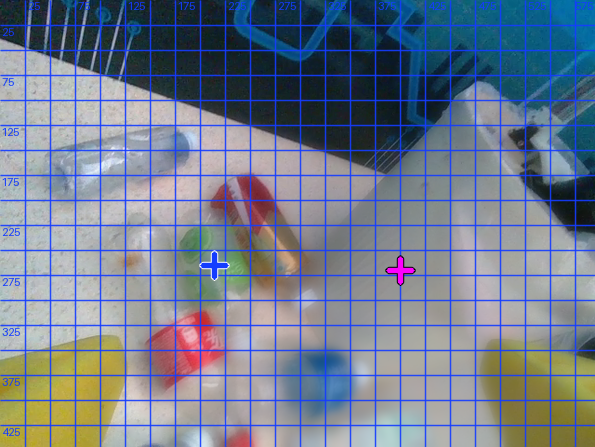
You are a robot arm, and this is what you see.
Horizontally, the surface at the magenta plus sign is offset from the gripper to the right.
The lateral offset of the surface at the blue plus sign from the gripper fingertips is 91 mm to the left.
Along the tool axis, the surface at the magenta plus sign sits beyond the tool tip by 230 mm.
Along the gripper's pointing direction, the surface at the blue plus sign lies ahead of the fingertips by 243 mm.
